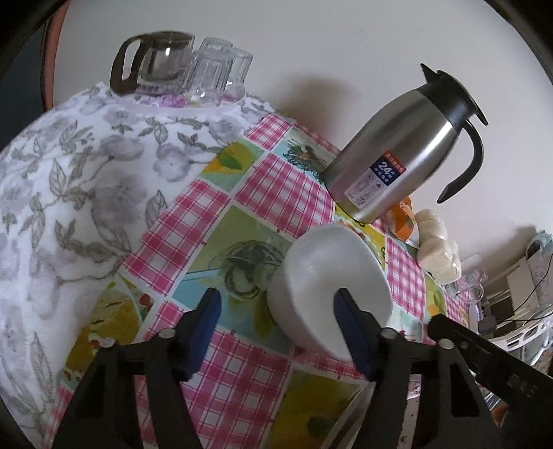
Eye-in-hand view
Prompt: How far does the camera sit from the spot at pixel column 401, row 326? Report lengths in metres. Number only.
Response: 0.255

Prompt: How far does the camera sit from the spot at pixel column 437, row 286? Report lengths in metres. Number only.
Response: 0.369

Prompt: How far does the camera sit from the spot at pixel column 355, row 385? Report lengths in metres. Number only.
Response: 0.182

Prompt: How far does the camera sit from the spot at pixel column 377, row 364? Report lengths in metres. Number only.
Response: 0.061

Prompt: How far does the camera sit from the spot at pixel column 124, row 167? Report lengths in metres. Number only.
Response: 0.181

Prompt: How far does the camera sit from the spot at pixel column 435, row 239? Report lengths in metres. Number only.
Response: 0.329

